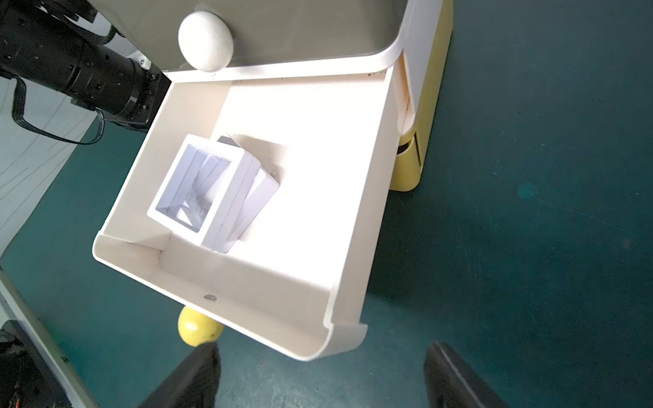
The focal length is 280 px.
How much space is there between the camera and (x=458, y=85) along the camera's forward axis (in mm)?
303

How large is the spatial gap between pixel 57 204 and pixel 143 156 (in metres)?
0.424

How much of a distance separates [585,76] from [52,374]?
63.9 centimetres

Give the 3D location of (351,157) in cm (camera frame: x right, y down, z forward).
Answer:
(1.7, -3.2, 20.7)

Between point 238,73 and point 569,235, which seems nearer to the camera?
point 238,73

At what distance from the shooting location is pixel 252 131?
9.69 inches

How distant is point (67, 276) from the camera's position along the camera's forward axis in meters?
0.390

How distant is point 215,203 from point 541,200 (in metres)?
0.250

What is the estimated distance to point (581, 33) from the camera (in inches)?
11.12

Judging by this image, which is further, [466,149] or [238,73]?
[466,149]

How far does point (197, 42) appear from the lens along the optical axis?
0.476ft

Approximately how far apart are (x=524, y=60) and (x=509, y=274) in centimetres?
19.9

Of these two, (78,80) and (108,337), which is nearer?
(78,80)

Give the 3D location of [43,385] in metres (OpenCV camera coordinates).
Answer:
(-0.333, 0.199, 0.310)

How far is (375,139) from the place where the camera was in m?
0.147

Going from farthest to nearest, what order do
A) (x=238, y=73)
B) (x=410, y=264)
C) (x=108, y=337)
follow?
1. (x=108, y=337)
2. (x=410, y=264)
3. (x=238, y=73)

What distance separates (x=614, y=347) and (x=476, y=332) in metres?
0.076

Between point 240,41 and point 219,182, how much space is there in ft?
0.317

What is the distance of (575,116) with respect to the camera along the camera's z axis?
0.255 meters

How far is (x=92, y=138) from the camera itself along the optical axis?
1.730 ft

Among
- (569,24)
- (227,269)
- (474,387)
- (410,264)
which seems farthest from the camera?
(569,24)

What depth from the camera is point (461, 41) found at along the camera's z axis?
32.4 centimetres

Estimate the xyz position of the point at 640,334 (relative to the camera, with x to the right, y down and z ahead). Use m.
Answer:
(0.196, 0.076, 0.190)
